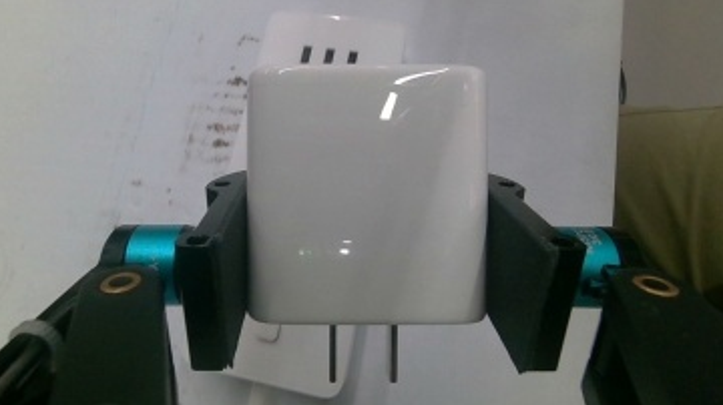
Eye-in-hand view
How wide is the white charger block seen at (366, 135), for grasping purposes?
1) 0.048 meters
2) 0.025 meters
1) 0.048 meters
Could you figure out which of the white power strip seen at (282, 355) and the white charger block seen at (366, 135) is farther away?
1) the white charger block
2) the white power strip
2) the white power strip
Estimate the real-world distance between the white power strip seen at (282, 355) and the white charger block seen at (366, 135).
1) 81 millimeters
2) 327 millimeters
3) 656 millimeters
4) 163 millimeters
4) 163 millimeters
